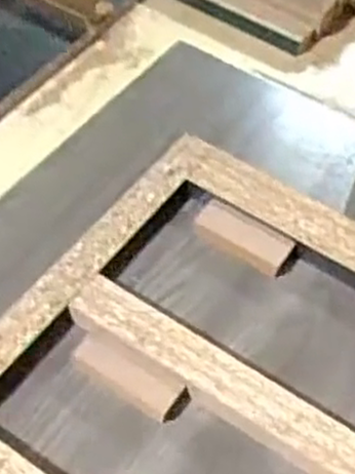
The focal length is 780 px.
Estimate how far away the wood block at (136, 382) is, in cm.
55.7
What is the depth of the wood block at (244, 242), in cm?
64.9
